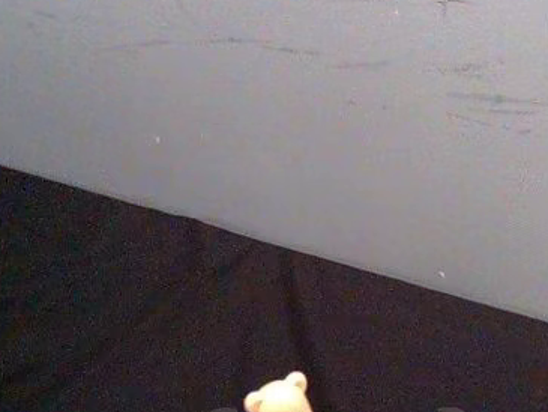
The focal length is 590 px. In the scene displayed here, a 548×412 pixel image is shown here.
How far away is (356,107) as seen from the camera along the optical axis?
0.450 meters

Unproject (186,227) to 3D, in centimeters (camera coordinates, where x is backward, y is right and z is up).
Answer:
(-57.3, -8.3, -2.1)

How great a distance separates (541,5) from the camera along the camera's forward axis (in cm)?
35.2

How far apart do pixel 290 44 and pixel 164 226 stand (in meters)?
0.222

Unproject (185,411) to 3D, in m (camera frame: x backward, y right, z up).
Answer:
(-0.372, -0.056, -0.130)

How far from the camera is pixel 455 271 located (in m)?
0.463

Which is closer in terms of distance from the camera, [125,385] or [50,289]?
[125,385]

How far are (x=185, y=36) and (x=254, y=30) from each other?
2.79 inches

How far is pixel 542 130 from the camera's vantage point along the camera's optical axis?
1.252 ft

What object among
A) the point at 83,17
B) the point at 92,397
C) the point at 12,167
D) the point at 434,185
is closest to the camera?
the point at 92,397

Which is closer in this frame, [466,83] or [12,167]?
[466,83]

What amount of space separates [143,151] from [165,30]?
0.130 metres

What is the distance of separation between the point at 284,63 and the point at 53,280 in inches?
10.55

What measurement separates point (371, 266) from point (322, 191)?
7.8 centimetres

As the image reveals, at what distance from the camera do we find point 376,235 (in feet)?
1.606

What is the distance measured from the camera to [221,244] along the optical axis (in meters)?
0.543

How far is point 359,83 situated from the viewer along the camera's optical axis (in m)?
0.440

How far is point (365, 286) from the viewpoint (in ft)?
1.559

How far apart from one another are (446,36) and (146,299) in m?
0.300

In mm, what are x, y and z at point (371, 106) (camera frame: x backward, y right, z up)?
(-442, 73, 74)

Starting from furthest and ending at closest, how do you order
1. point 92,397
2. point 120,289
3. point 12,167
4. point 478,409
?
point 12,167
point 120,289
point 92,397
point 478,409

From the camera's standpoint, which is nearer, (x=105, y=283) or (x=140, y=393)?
(x=140, y=393)

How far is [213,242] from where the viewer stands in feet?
1.793
